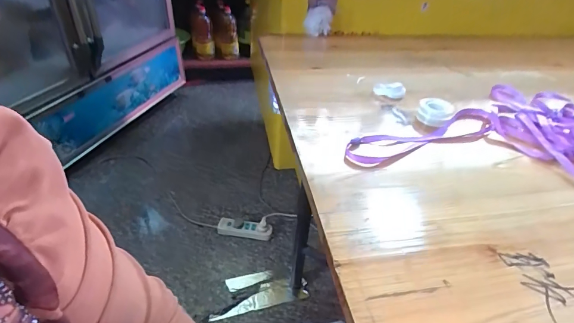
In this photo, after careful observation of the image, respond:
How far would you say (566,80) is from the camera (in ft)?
2.34

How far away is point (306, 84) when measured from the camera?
558 millimetres

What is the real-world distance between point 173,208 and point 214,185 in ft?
0.67

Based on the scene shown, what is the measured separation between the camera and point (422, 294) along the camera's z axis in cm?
29.4

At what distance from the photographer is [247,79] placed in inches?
80.41

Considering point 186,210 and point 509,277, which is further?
point 186,210

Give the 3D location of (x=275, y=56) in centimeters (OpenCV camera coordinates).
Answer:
(-2.2, -20.5, 68.7)

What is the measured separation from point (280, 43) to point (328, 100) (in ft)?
0.84

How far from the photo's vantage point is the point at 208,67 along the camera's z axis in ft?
6.86

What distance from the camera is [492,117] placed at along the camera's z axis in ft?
1.74

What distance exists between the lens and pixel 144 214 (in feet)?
4.33

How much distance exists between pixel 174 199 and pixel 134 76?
62.9 cm

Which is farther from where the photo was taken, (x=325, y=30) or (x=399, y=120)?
(x=325, y=30)

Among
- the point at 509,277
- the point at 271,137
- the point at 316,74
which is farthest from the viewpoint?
the point at 271,137

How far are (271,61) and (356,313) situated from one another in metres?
0.51

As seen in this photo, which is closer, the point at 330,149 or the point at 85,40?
the point at 330,149

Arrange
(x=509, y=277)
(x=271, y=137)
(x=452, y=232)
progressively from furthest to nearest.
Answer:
1. (x=271, y=137)
2. (x=452, y=232)
3. (x=509, y=277)

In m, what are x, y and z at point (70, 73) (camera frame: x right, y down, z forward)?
(-0.844, -0.345, 1.369)

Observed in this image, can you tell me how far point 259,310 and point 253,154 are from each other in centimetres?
72.1

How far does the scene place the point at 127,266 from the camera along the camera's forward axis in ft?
1.07

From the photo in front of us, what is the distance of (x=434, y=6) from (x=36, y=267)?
902mm

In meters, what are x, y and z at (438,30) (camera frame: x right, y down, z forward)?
(0.405, -0.350, 0.937)

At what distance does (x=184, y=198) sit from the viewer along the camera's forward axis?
1420 mm
